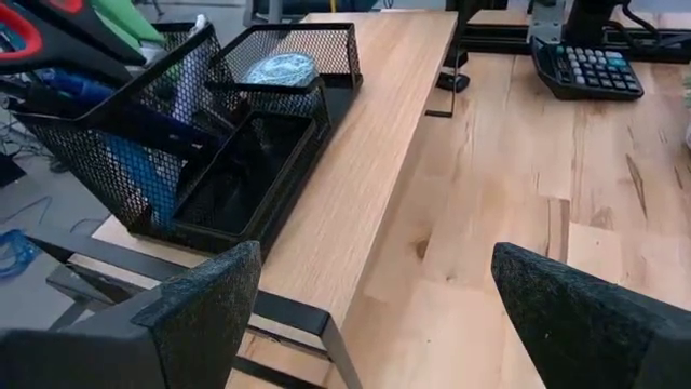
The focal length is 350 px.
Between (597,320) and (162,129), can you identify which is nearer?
(597,320)

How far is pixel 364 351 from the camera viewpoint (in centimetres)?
30.7

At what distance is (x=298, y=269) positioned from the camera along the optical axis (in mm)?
202

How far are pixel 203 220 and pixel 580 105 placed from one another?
51.3 cm

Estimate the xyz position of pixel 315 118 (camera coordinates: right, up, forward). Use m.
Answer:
(-0.024, 0.058, 0.256)

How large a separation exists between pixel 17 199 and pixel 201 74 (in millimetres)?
2093

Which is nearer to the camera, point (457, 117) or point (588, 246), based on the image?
point (588, 246)

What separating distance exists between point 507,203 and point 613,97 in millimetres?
249

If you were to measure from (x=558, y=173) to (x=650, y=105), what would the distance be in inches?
7.57

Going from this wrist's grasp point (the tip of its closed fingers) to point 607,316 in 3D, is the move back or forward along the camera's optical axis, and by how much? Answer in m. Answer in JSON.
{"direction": "back", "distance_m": 0.044}

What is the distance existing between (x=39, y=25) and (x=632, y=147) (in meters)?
0.551

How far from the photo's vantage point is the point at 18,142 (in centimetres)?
193.4

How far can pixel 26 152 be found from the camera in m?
1.900

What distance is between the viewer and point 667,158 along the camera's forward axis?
1.315ft

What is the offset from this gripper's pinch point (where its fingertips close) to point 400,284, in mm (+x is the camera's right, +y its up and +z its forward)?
(41, -67, 236)

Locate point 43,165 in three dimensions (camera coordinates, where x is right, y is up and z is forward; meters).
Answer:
(-1.610, 0.169, 1.828)

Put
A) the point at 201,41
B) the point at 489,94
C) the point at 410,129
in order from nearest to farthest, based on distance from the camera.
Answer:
the point at 201,41 → the point at 410,129 → the point at 489,94

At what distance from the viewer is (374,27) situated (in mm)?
406

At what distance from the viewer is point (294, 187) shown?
231 mm

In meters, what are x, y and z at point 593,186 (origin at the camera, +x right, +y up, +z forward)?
(0.276, 0.013, 0.390)

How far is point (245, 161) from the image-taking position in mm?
256

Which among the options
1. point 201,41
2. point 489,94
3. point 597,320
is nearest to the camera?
point 597,320

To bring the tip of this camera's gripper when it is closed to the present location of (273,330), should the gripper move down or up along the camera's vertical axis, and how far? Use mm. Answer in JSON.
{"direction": "down", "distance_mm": 49}

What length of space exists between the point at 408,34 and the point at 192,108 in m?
0.263

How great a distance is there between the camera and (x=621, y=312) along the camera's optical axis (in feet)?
0.208

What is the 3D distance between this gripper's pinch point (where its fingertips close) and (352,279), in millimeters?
88

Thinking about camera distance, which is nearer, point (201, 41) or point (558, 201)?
point (201, 41)
